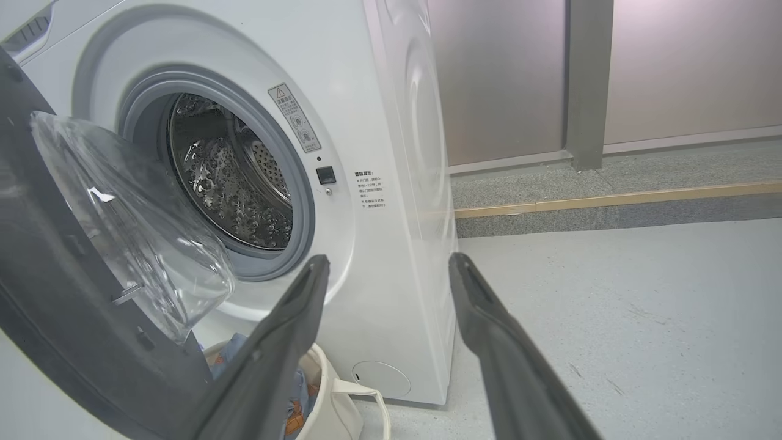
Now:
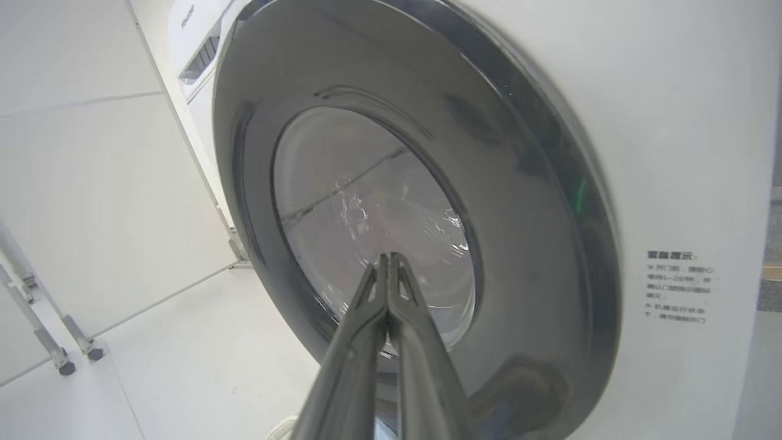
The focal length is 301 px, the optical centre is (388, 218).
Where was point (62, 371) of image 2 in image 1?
out of view
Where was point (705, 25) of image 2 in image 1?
[352, 64]
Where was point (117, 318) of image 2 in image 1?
out of view
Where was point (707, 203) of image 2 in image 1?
[370, 146]
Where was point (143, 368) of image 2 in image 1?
out of view
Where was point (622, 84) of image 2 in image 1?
[327, 88]
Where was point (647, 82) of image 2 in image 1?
[336, 88]
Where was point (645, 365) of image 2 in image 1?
[369, 235]
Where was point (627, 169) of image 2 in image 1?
[338, 131]
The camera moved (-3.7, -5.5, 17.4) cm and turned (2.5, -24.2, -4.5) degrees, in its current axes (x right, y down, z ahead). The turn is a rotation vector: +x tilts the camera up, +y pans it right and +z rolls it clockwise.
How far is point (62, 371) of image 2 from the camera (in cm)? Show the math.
Same point in image 1: out of view, so can't triangulate
Depth ≈ 136.7 cm
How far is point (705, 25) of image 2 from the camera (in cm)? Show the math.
Same point in image 1: (352, 64)
Lens distortion: too large to triangulate
Depth ≈ 12.5 cm
